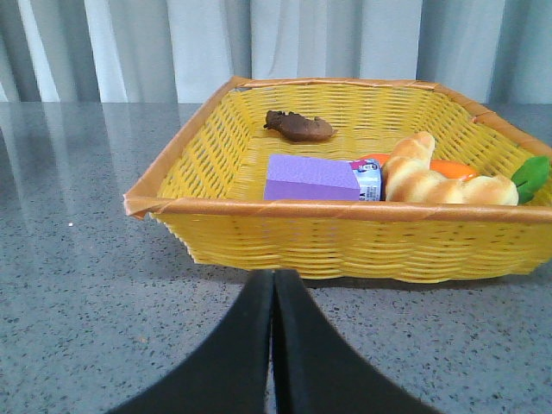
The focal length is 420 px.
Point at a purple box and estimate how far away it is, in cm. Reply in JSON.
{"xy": [296, 177], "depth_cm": 28.6}
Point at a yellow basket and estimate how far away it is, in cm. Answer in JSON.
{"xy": [202, 187], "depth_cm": 34.0}
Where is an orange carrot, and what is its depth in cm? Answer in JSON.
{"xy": [454, 170], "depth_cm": 34.4}
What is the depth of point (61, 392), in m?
0.220
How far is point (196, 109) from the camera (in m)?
0.705
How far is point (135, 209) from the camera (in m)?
0.232
